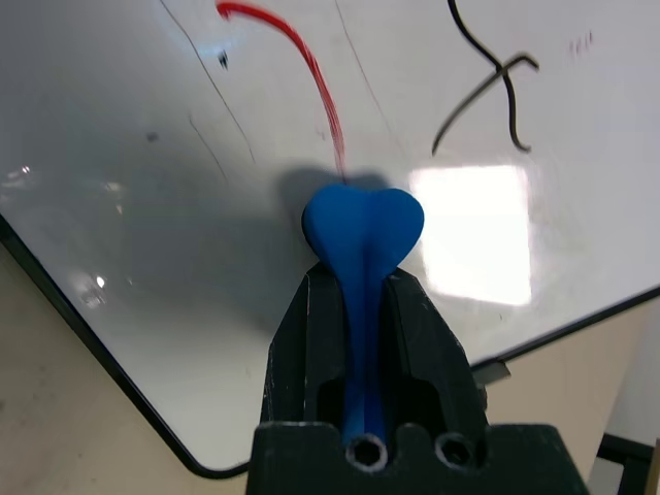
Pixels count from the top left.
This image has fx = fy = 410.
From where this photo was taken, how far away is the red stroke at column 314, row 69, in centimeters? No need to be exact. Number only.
12

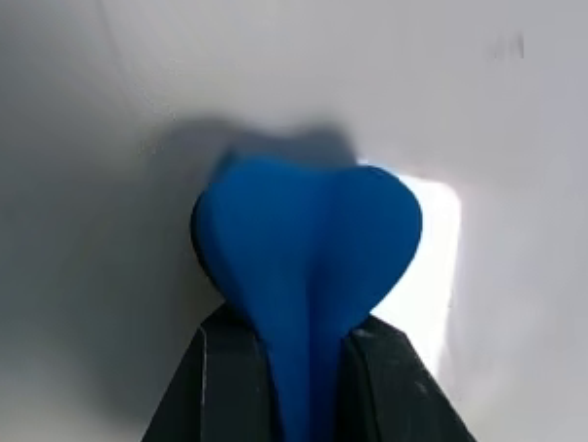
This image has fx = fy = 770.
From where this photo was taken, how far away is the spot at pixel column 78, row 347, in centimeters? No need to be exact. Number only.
13

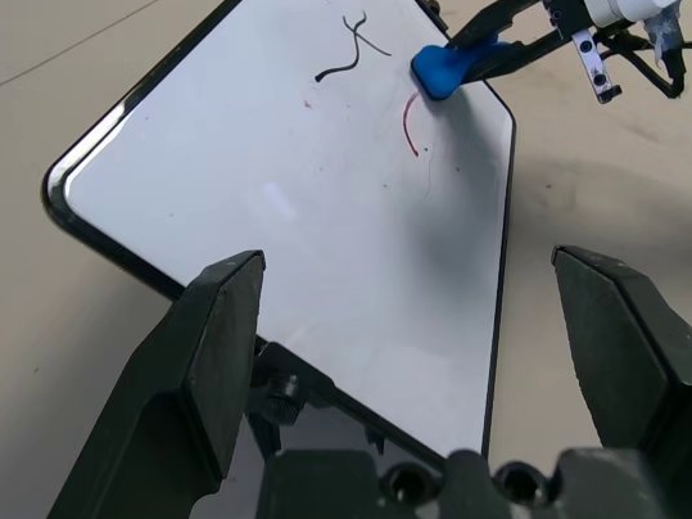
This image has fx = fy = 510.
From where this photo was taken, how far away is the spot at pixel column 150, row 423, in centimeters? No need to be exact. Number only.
7

